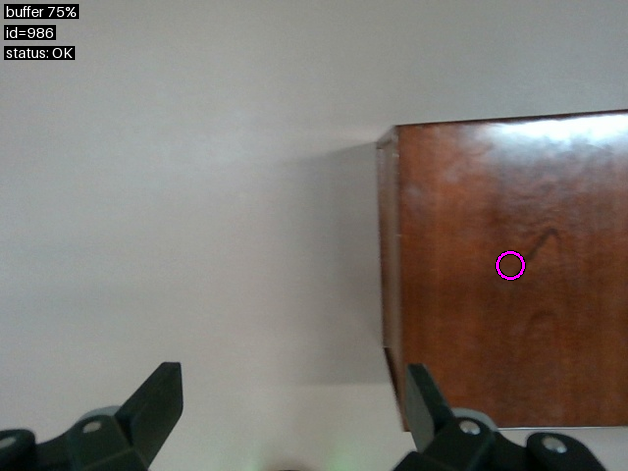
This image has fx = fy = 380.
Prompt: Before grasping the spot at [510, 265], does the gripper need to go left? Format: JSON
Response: {"value": false}

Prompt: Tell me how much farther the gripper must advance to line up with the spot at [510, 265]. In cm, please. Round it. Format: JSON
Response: {"value_cm": 24}

